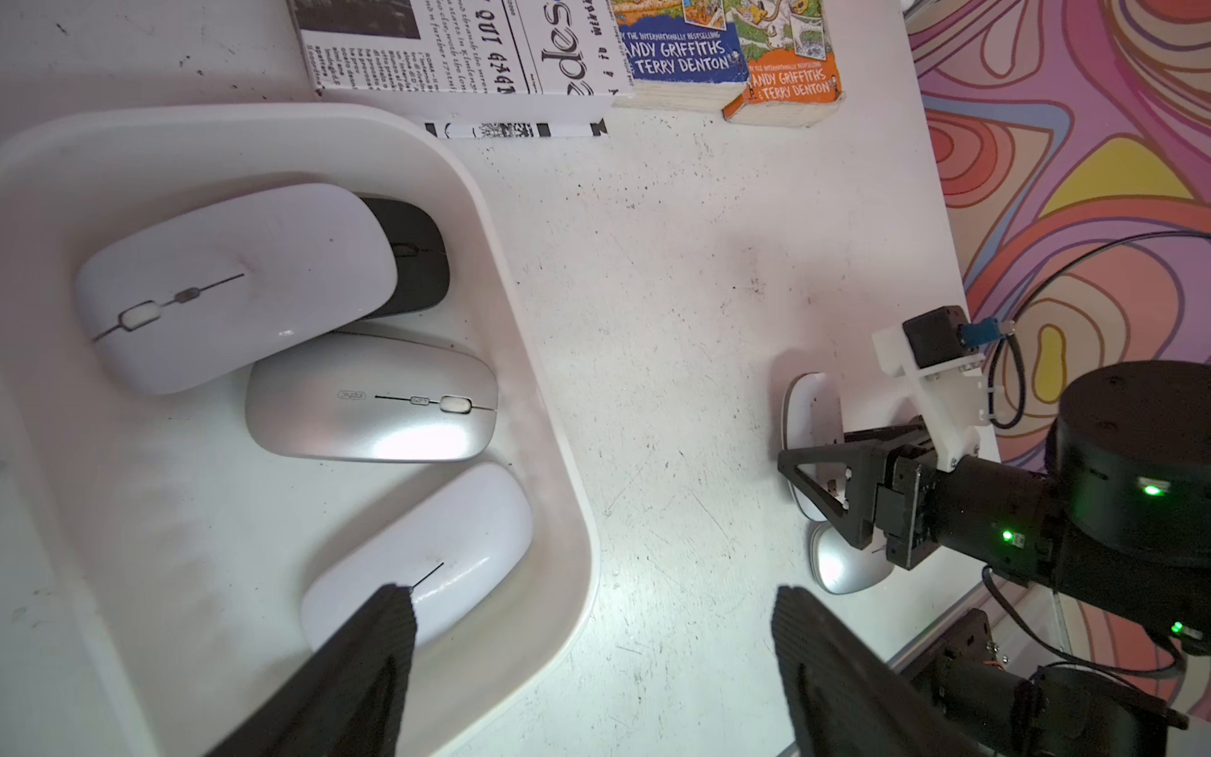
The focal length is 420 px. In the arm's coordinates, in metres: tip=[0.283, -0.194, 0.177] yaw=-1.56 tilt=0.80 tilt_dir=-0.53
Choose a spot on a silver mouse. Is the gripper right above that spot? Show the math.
Silver mouse: pixel (355, 395)
Going straight down, the gripper lands at: (479, 525)
Gap right in the picture: about -0.060 m
Gap up in the picture: about 0.059 m
Picture right, in the arm's axes = (cos(yaw), sin(yaw)) = (cos(-1.56), sin(-1.56)) = (0.011, -1.000)
Picture up, in the arm's axes = (-sin(yaw), cos(yaw)) = (1.000, 0.011)
Move = gap right * picture right + gap up * picture up = -0.060 * (0.011, -1.000) + 0.059 * (1.000, 0.011) = (0.058, 0.061) m
New position = tip + move = (0.283, -0.194) + (0.058, 0.061) = (0.341, -0.133) m
Distance to move = sqrt(0.058^2 + 0.061^2) = 0.084 m
Lined up (within 0.02 m)? 0.084 >= 0.02, so no
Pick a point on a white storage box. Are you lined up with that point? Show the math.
White storage box: pixel (191, 529)
Going straight down, the gripper lands at: (479, 525)
Gap right in the picture: about -0.118 m
Gap up in the picture: about 0.004 m
Picture right, in the arm's axes = (cos(yaw), sin(yaw)) = (cos(-1.56), sin(-1.56)) = (0.011, -1.000)
Picture up, in the arm's axes = (-sin(yaw), cos(yaw)) = (1.000, 0.011)
Move = gap right * picture right + gap up * picture up = -0.118 * (0.011, -1.000) + 0.004 * (1.000, 0.011) = (0.003, 0.118) m
New position = tip + move = (0.283, -0.194) + (0.003, 0.118) = (0.286, -0.076) m
Distance to move = sqrt(0.003^2 + 0.118^2) = 0.118 m
Lined up (within 0.02 m)? 0.118 >= 0.02, so no
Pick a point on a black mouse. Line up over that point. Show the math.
Black mouse: pixel (422, 266)
Going straight down, the gripper lands at: (479, 525)
Gap right in the picture: about -0.036 m
Gap up in the picture: about 0.125 m
Picture right, in the arm's axes = (cos(yaw), sin(yaw)) = (cos(-1.56), sin(-1.56)) = (0.011, -1.000)
Picture up, in the arm's axes = (-sin(yaw), cos(yaw)) = (1.000, 0.011)
Move = gap right * picture right + gap up * picture up = -0.036 * (0.011, -1.000) + 0.125 * (1.000, 0.011) = (0.125, 0.037) m
New position = tip + move = (0.283, -0.194) + (0.125, 0.037) = (0.408, -0.157) m
Distance to move = sqrt(0.125^2 + 0.037^2) = 0.130 m
Already lined up (within 0.02 m)? 0.130 >= 0.02, so no
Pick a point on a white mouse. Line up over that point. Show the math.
White mouse: pixel (258, 272)
Going straight down, the gripper lands at: (479, 525)
Gap right in the picture: about -0.099 m
Gap up in the picture: about 0.103 m
Picture right, in the arm's axes = (cos(yaw), sin(yaw)) = (cos(-1.56), sin(-1.56)) = (0.011, -1.000)
Picture up, in the arm's axes = (-sin(yaw), cos(yaw)) = (1.000, 0.011)
Move = gap right * picture right + gap up * picture up = -0.099 * (0.011, -1.000) + 0.103 * (1.000, 0.011) = (0.102, 0.100) m
New position = tip + move = (0.283, -0.194) + (0.102, 0.100) = (0.385, -0.094) m
Distance to move = sqrt(0.102^2 + 0.100^2) = 0.143 m
Already lined up (within 0.02 m)? 0.143 >= 0.02, so no
